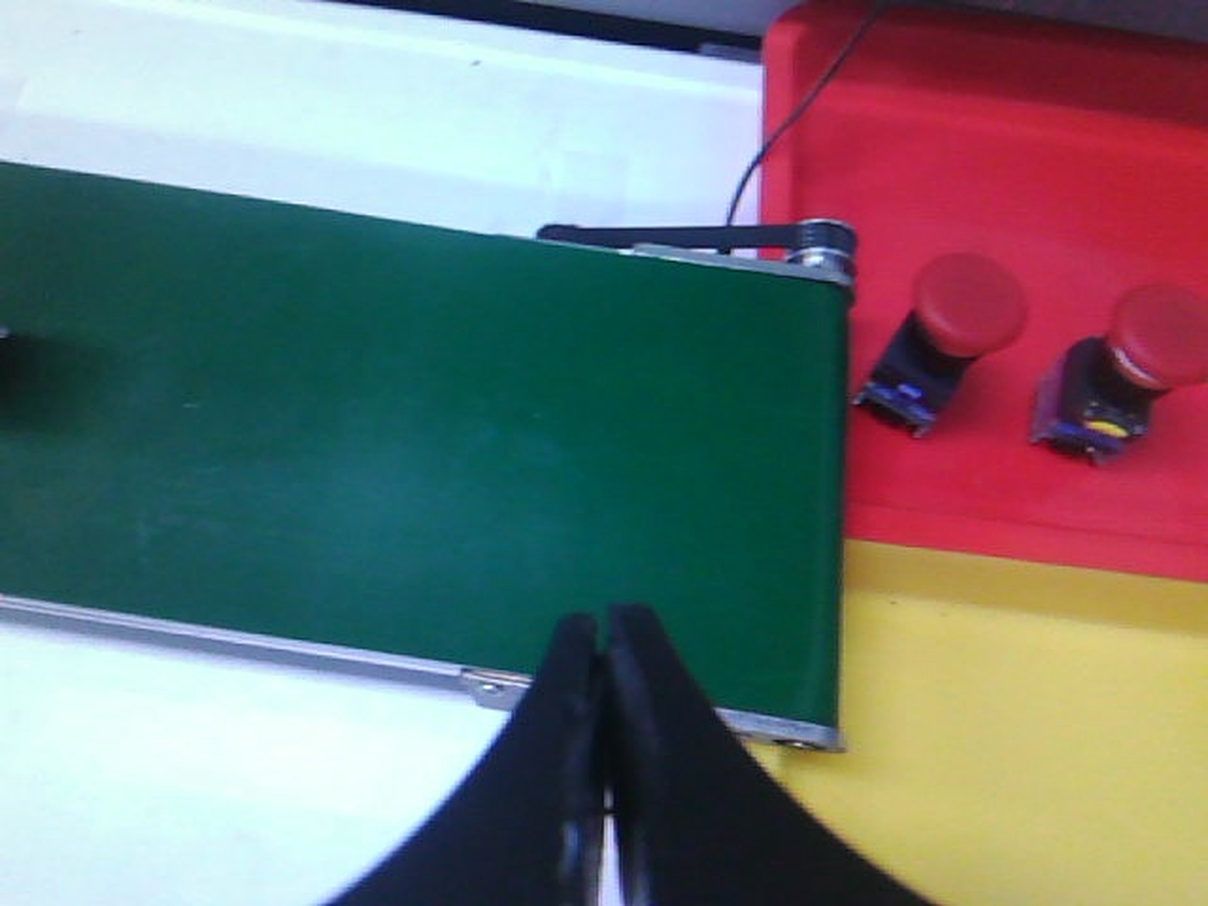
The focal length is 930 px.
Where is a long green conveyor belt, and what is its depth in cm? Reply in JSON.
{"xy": [291, 423], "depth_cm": 29.4}
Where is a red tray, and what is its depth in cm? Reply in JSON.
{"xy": [1039, 146], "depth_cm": 43.6}
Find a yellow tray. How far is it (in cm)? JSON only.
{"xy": [1025, 763], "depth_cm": 33.0}
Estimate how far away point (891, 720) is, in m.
0.334
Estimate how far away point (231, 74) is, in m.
0.432
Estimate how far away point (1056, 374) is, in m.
0.365
